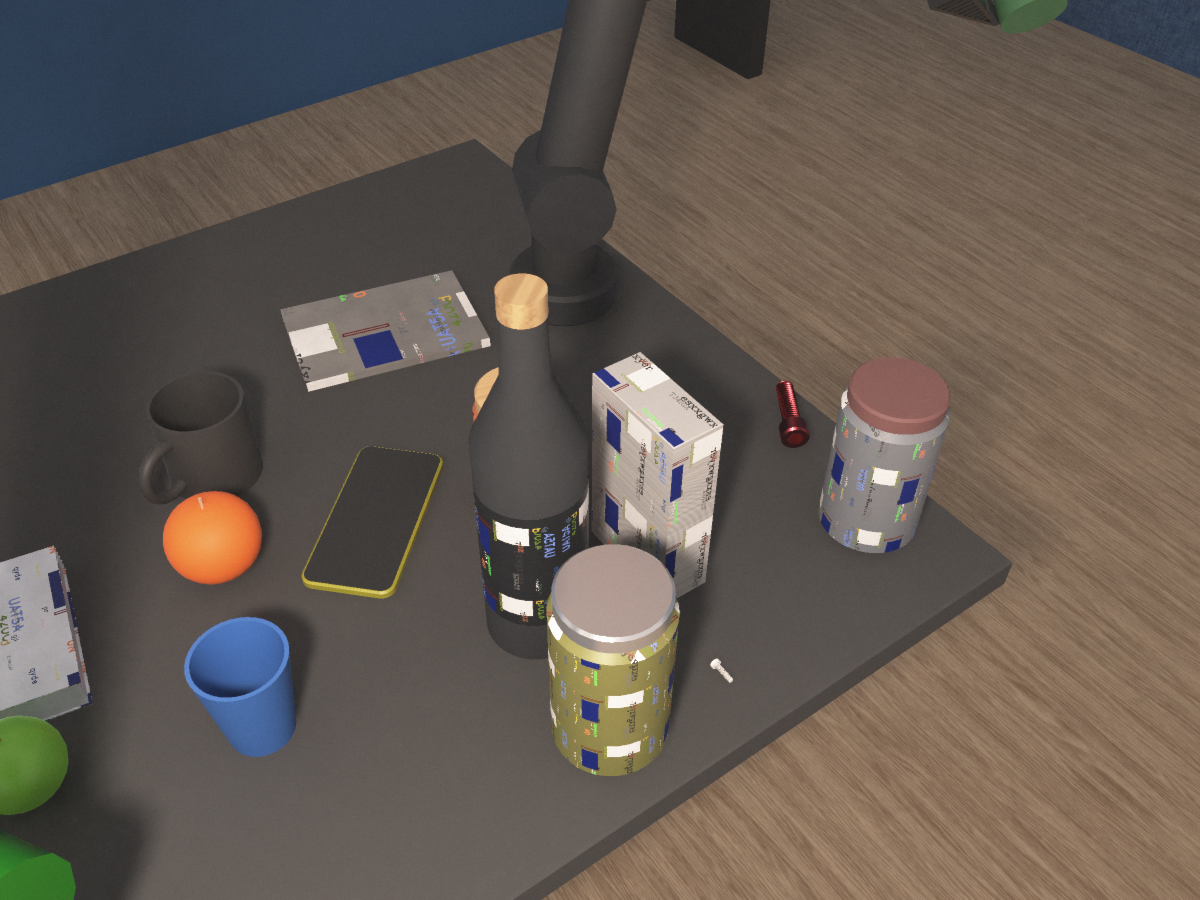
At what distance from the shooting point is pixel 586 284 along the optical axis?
1.087 metres

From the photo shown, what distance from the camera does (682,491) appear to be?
2.528 feet

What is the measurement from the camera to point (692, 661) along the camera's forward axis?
2.674ft

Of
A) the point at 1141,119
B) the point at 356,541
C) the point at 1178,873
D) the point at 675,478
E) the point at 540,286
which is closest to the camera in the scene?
the point at 540,286

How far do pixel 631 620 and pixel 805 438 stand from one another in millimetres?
367

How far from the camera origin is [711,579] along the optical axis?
2.855ft

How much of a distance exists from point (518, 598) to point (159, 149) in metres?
2.773

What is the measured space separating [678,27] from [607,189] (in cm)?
285.2

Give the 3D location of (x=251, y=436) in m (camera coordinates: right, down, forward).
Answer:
(-0.285, -0.011, 0.921)

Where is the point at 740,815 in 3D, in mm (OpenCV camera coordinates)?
(213, 554, 1704)

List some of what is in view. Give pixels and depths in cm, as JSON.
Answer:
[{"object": "jar", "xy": [884, 454], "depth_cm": 81.0}, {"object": "book", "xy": [382, 329], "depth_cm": 107.5}]

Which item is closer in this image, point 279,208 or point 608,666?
point 608,666

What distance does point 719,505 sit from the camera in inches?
36.47

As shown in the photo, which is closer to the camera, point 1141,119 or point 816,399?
point 816,399

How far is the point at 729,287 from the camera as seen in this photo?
267.5cm

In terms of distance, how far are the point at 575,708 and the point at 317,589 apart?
26.2 centimetres

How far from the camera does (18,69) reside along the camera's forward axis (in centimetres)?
277.3

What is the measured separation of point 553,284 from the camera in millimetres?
1086
